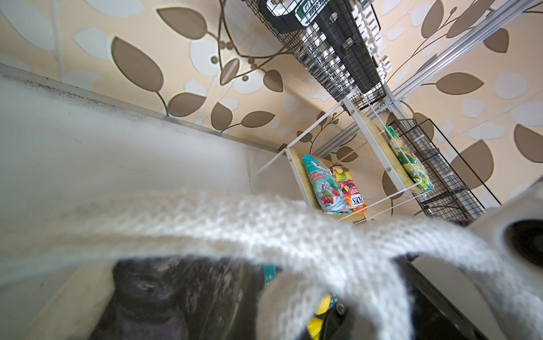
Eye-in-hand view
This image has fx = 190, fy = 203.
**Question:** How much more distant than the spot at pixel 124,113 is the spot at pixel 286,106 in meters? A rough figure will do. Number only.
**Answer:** 0.21

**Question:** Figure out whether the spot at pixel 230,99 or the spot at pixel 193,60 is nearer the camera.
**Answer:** spot at pixel 193,60

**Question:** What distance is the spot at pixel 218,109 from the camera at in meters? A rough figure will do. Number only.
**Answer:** 0.55

